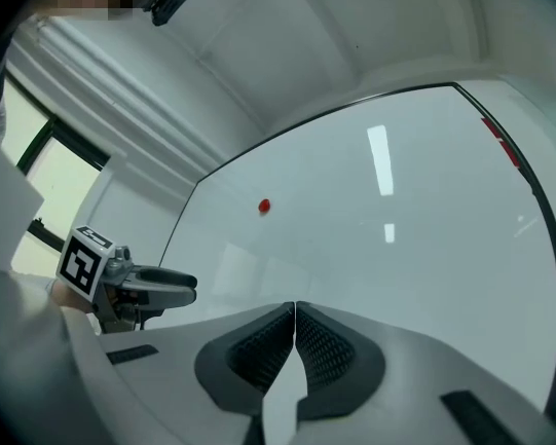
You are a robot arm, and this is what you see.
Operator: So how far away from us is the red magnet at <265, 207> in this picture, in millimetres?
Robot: Approx. 318 millimetres
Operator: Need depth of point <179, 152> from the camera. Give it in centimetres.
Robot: Approx. 115.6 centimetres
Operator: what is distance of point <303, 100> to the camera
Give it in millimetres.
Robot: Approx. 1593 millimetres
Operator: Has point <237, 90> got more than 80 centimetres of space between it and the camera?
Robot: Yes
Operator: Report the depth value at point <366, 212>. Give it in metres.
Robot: Approx. 0.182 metres
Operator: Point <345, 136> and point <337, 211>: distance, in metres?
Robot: Approx. 0.184 metres
